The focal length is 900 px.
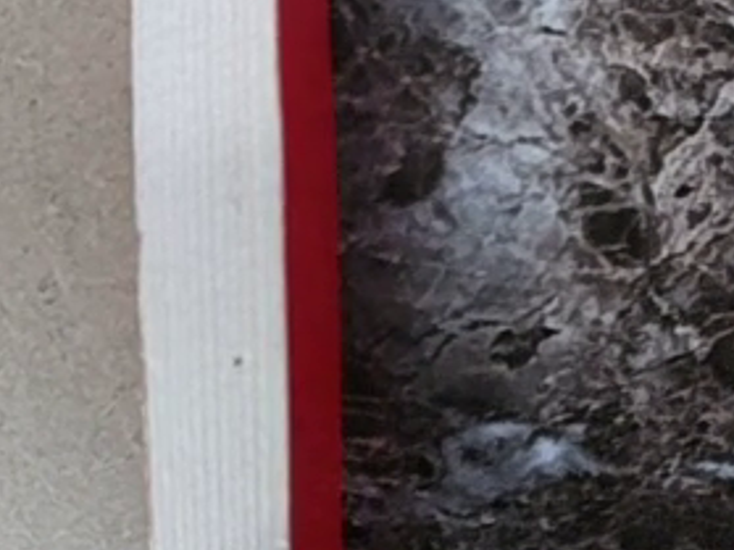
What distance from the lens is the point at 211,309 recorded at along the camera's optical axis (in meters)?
0.086

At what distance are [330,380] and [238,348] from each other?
1.5cm

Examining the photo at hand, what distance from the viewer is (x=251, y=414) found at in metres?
0.086

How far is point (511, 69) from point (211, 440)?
0.051 metres

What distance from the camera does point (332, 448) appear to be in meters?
0.098

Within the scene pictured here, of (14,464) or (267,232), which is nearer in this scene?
(267,232)

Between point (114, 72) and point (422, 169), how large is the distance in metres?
0.038

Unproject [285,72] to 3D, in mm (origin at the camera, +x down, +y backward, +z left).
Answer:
(-20, -87, 8)

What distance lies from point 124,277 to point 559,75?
5.4 cm

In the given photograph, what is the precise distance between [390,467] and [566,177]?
38 mm

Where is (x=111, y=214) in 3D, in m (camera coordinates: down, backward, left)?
(-0.007, -0.102, 0.030)

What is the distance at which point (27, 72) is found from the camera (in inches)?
4.08

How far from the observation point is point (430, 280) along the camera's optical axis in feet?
0.332

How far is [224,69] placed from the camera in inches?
3.35

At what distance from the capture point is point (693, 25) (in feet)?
0.305

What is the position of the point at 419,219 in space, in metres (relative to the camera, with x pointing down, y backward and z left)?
(-0.006, -0.101, -0.006)

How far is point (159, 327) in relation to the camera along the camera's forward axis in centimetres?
8.7

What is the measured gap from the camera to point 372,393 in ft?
0.339
